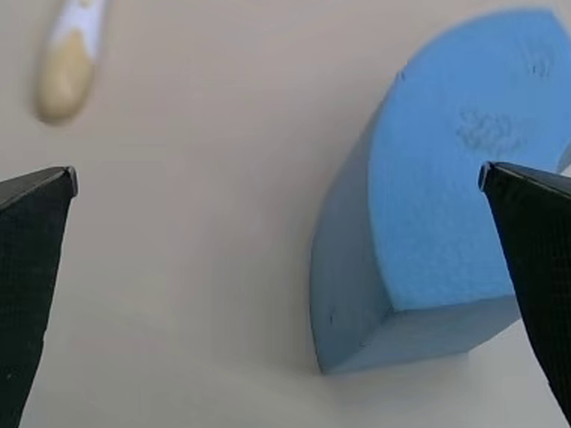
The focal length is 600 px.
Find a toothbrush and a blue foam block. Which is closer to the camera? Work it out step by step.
Toothbrush: at (71, 57), depth ≈ 20.9 cm
Blue foam block: at (410, 286), depth ≈ 12.2 cm
Compare the depths: 12.2 < 20.9
Closer to the camera: blue foam block
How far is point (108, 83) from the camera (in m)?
0.214
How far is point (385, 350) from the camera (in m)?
0.144
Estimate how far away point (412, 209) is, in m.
0.134
